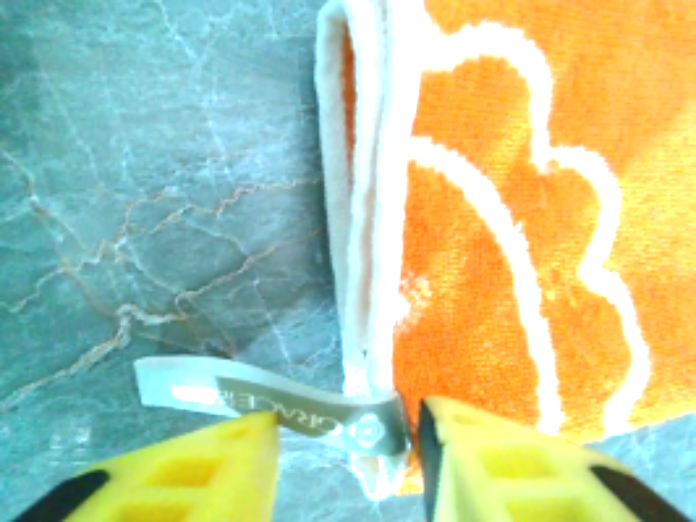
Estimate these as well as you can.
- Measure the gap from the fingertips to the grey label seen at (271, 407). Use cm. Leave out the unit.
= 1.7
